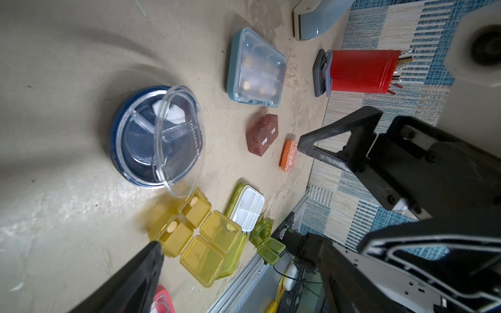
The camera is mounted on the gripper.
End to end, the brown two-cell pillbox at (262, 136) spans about 6 cm.
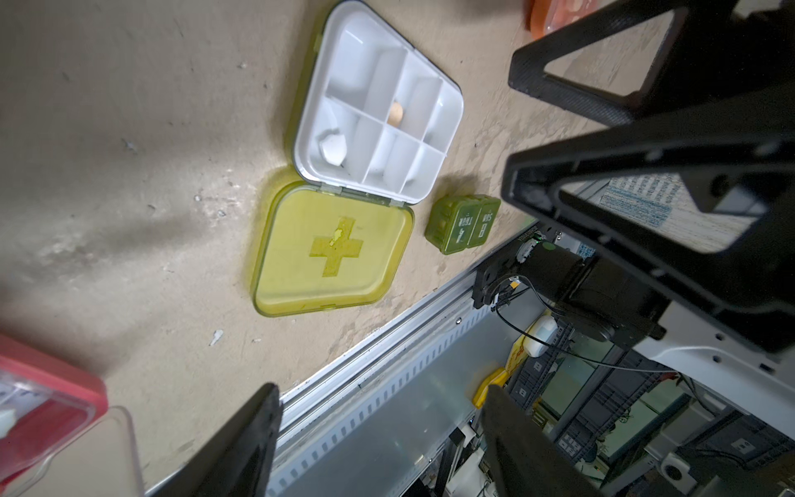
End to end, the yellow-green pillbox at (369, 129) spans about 14 cm.
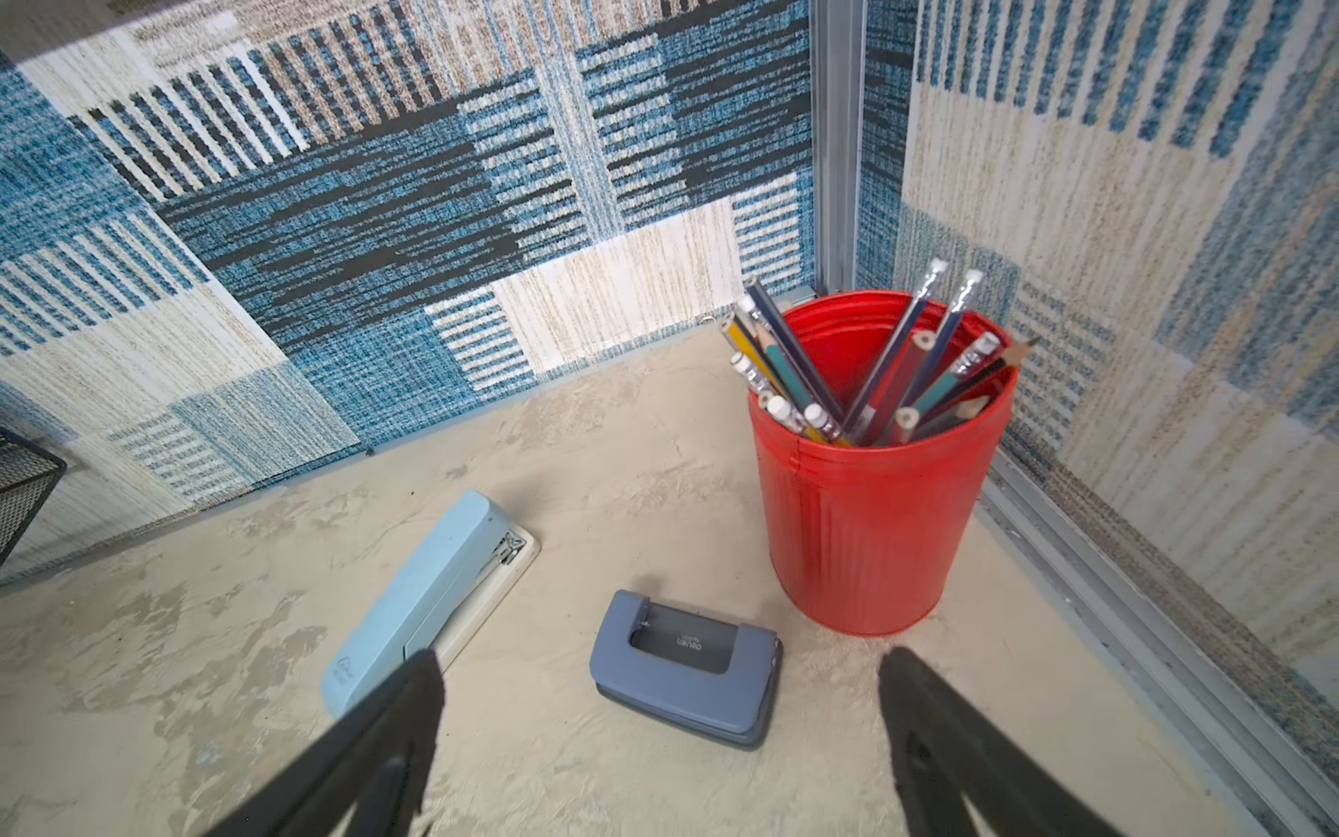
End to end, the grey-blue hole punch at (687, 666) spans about 11 cm.
